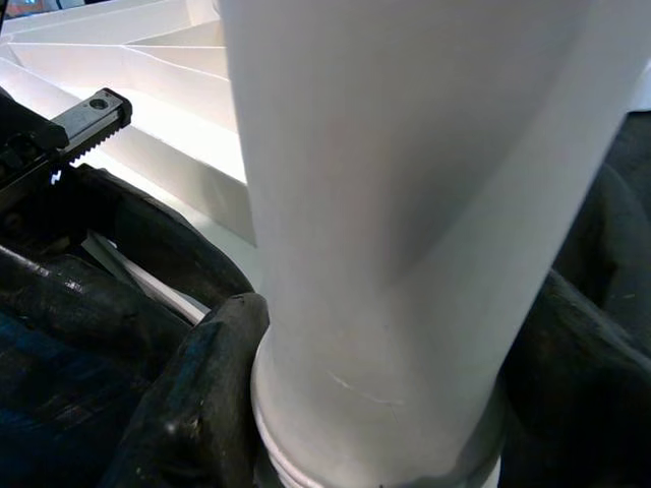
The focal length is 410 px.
Prompt: What's the camera depth reading for pixel <441, 72>, in cm?
Response: 4.3 centimetres

Prompt: What's the camera depth reading for pixel <382, 286>, in cm?
Response: 5.1 centimetres

Prompt: What's the camera depth reading for pixel <406, 464>, in cm?
Response: 6.0 centimetres

Prompt: What's the camera depth reading for pixel <113, 320>, in cm?
Response: 9.7 centimetres

Prompt: What's the camera depth reading for pixel <275, 439>, in cm?
Response: 6.4 centimetres

Prompt: What's the camera depth reading for pixel <175, 375>, in cm?
Response: 6.1 centimetres

